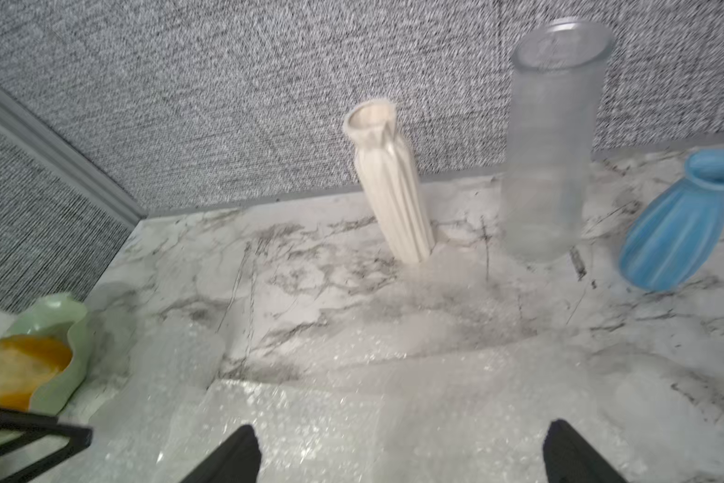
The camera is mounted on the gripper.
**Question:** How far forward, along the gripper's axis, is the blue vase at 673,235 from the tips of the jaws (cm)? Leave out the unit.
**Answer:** 17.7

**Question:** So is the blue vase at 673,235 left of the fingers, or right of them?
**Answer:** right

